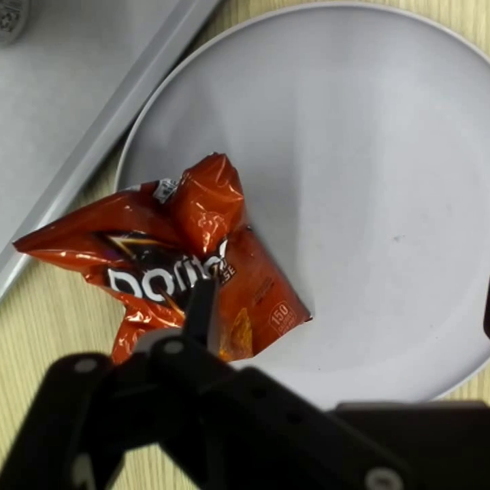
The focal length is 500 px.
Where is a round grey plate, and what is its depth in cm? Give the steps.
Pixel: (398, 170)
Edge pixels: (235, 26), (480, 369)
Apparent size = √((480 - 235)² + (369 - 26)²) = 422 px
Actual size ≈ 26.2 cm
Distance from the camera = focal length × actual size / apparent size = 500 × 26.2 / 422 = 31.0 cm
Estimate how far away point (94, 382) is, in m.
0.100
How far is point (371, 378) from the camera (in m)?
0.341
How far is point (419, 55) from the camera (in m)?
0.276
